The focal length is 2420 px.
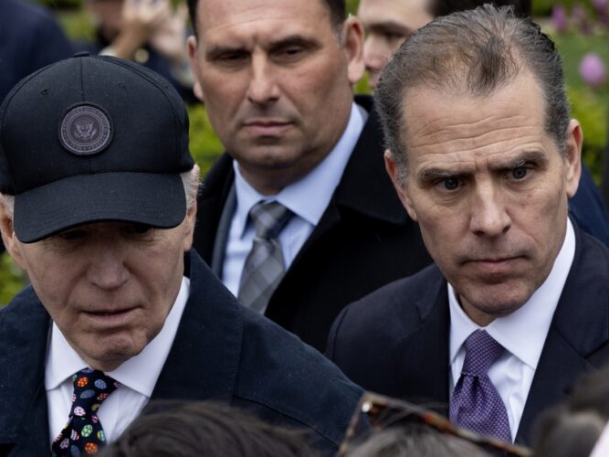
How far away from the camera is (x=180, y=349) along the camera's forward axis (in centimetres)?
522

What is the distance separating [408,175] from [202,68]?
6.87 ft

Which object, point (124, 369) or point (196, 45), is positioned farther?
point (196, 45)

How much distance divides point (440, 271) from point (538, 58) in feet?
2.15

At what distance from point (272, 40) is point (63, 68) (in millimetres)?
2297

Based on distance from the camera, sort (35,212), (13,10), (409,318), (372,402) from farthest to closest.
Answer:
(13,10)
(409,318)
(35,212)
(372,402)

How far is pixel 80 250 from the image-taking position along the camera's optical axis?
5.05 m

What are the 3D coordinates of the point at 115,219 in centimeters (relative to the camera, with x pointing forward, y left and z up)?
(487, 38, 2)

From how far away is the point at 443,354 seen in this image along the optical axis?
580 cm

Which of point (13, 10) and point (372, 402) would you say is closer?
point (372, 402)

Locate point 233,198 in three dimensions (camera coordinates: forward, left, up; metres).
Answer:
(7.94, 0.23, 0.10)

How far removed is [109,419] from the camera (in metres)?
5.11

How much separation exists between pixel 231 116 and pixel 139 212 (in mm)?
2705

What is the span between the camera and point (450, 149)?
5548 mm

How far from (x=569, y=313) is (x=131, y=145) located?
1.15 meters

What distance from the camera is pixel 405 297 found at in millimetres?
6166

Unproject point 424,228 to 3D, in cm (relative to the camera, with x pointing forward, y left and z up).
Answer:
(573, -28, 0)

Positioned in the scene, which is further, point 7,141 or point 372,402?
point 7,141

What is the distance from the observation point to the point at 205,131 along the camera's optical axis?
11.8 m

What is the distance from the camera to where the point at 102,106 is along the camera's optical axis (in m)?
5.05

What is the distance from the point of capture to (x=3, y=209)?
5.31m

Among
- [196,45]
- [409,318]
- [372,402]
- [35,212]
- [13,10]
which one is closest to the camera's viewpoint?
[372,402]

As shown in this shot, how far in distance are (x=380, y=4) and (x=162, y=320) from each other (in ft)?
9.39
